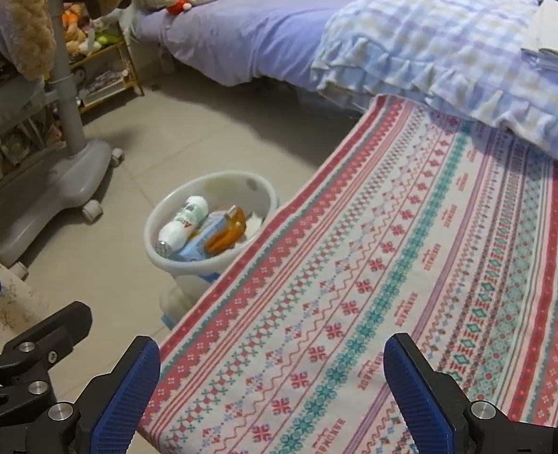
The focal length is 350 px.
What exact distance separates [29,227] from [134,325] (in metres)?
0.508

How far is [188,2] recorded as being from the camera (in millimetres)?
1244

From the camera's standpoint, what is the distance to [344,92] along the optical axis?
2.234 feet

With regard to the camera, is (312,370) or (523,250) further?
(523,250)

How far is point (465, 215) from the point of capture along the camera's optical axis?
381mm

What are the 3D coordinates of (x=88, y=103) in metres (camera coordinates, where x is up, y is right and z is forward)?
(0.619, -0.936, 1.492)

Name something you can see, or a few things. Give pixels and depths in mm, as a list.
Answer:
- patterned table cloth (438, 301): 305 mm

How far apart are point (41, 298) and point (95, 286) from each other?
0.197 m

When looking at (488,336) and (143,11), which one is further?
(143,11)

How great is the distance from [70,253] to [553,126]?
1.162 m

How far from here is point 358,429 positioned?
214 millimetres

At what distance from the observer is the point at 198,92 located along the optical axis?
156.4 centimetres

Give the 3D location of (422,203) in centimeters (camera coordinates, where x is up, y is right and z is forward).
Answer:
(3.0, 17.4, 40.4)

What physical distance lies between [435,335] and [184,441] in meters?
0.223

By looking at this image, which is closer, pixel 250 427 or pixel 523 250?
pixel 250 427

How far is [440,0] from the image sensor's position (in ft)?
1.689

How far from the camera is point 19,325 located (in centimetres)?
55.6

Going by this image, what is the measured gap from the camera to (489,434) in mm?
49
